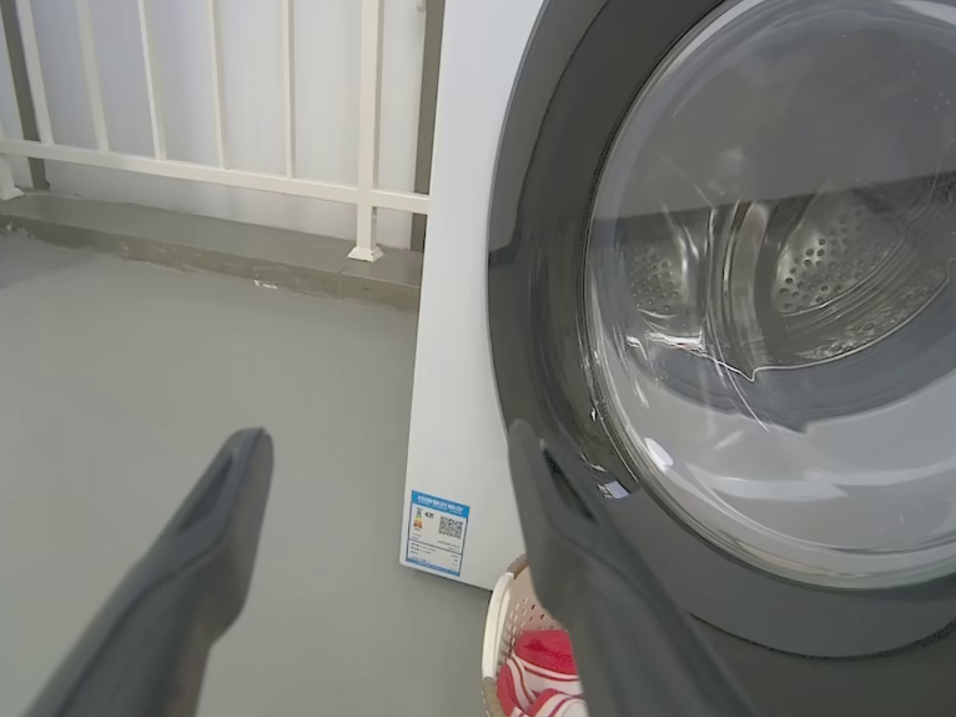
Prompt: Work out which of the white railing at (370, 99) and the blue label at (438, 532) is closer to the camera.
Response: The blue label

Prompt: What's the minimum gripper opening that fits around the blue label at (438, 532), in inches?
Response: About 2.6 in

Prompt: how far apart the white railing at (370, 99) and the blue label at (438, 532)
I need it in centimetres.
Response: About 84.8 cm

